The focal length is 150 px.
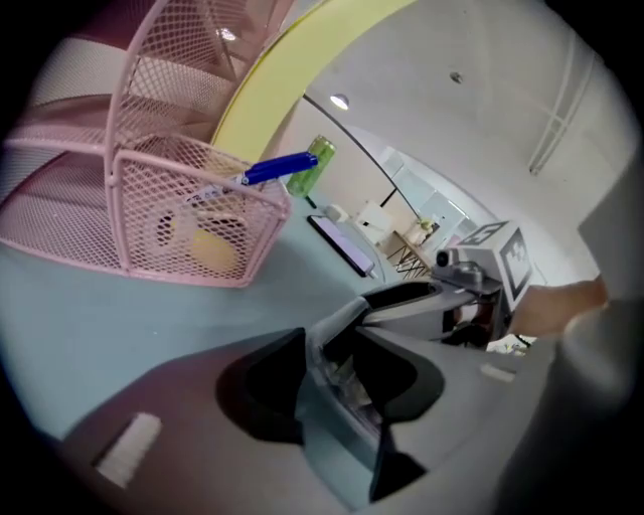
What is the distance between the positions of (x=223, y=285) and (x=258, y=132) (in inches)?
4.58

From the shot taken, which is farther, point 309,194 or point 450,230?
point 450,230

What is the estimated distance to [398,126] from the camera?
2.990 meters

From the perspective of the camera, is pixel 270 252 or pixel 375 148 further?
pixel 375 148

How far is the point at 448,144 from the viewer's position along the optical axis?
228.5 cm

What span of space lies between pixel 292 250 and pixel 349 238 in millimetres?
188

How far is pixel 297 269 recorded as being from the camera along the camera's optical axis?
169 millimetres

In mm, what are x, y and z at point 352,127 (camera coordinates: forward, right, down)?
(3993, 932, -4104)

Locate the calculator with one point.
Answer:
[349, 372]

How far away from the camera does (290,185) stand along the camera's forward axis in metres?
0.334

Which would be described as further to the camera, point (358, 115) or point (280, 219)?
point (358, 115)

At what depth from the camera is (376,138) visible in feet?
11.526

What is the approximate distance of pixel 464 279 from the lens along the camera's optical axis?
0.384 ft

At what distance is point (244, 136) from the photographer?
0.282 ft

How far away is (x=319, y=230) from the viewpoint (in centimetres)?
27.6

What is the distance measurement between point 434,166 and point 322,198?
3667 mm

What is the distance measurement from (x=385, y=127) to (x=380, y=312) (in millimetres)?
5005

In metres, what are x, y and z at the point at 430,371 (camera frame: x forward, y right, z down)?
(0.036, 0.035, 0.039)
